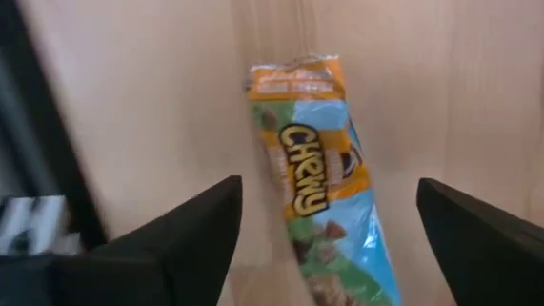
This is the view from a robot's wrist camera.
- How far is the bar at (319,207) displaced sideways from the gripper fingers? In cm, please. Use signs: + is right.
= -0.5
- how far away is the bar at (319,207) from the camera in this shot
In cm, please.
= 10.1
